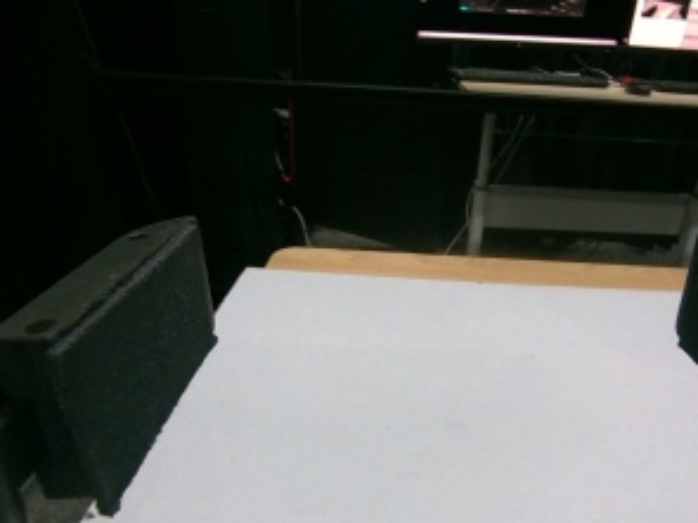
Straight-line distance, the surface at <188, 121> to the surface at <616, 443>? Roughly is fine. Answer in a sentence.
The distance separating the surface at <188, 121> and the surface at <616, 443> is roughly 1.3 m.
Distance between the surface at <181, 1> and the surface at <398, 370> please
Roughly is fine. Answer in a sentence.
The actual distance between the surface at <181, 1> and the surface at <398, 370> is close to 1.2 m.
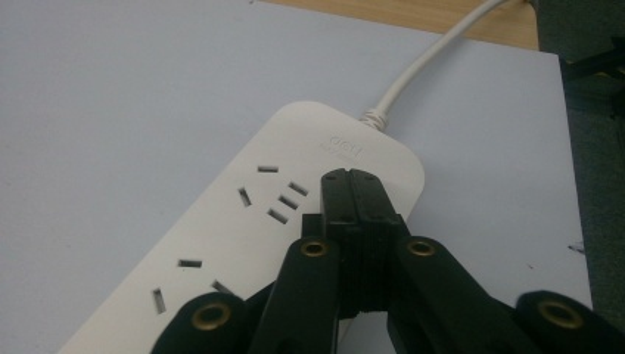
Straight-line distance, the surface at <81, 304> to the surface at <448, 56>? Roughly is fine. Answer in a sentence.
The distance separating the surface at <81, 304> and the surface at <448, 56> is roughly 0.2 m.
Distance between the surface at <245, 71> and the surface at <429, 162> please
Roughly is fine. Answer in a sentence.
The actual distance between the surface at <245, 71> and the surface at <429, 162> is close to 0.1 m.
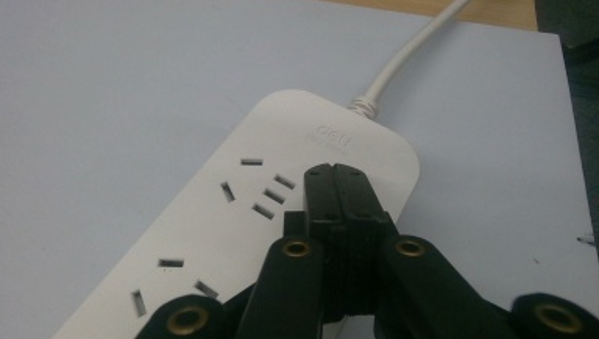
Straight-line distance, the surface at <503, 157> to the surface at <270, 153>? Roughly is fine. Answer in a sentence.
The distance separating the surface at <503, 157> and the surface at <270, 153> is roughly 0.1 m.
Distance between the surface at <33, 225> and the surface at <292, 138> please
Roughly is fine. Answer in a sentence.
The actual distance between the surface at <33, 225> and the surface at <292, 138> is close to 0.1 m.
